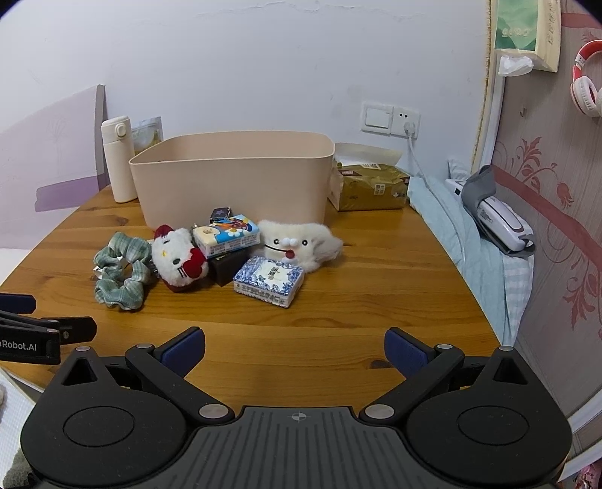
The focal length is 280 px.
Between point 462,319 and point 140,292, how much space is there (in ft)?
1.179

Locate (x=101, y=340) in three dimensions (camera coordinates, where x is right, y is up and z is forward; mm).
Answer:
(-200, -77, 231)

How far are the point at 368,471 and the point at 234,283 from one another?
265 millimetres

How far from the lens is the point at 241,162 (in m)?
0.310

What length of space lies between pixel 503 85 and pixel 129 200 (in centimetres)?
103.2

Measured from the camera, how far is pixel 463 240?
460mm

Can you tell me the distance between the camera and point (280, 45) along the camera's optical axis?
0.572 metres

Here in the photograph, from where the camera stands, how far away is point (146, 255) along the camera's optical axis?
0.941ft

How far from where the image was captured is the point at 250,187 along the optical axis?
0.332 meters

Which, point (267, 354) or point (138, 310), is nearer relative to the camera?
point (267, 354)

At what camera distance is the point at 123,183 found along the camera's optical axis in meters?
0.477

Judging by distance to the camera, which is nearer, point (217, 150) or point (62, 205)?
point (217, 150)

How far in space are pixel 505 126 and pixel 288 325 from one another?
2.727 ft

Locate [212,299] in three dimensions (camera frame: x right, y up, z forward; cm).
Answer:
(-9.0, -3.6, 29.1)

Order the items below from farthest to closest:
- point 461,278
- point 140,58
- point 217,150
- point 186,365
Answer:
point 140,58, point 217,150, point 461,278, point 186,365

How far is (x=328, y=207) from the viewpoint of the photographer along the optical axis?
0.479m

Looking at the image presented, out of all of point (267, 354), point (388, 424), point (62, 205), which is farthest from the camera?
point (62, 205)

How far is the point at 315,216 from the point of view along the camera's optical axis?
37.0 centimetres

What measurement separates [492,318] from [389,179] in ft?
1.169

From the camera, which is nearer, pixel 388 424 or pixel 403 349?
pixel 388 424

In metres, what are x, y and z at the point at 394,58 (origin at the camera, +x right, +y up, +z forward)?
(0.266, 0.563, 0.580)

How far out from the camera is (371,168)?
1.512 feet

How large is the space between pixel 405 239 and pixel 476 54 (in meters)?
0.708
